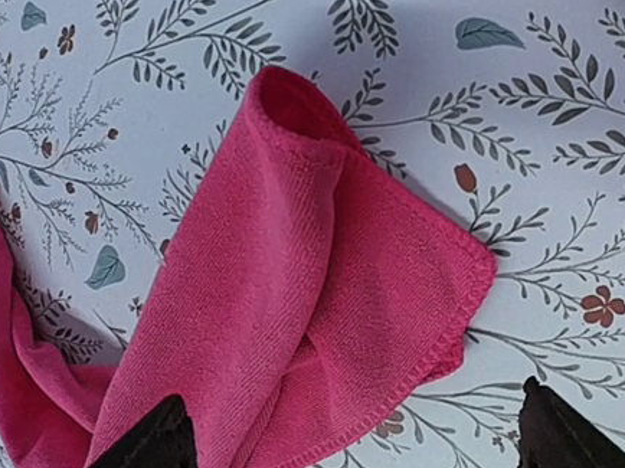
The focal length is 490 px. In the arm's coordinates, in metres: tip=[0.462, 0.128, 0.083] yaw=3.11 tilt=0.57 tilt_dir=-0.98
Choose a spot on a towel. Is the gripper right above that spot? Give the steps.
Towel: at (314, 293)
Where the gripper would land: (426, 327)
Error right in the picture ≈ -0.031 m
Error up in the picture ≈ 0.015 m
Picture right, in the arm's axes = (cos(yaw), sin(yaw)) = (cos(3.11), sin(3.11)) = (-1.000, 0.032)
Picture up, in the arm's axes = (-sin(yaw), cos(yaw)) = (-0.032, -1.000)
Move = error right × picture right + error up × picture up = -0.031 × (-1.000, 0.032) + 0.015 × (-0.032, -1.000) = (0.031, -0.016) m
Target = tip + move = (0.462, 0.128) + (0.031, -0.016) = (0.493, 0.112) m
Length of the move = √(0.031² + (-0.016)²) = 0.035 m
Lined up (within 0.02 m)? 0.035 ≥ 0.02, so no
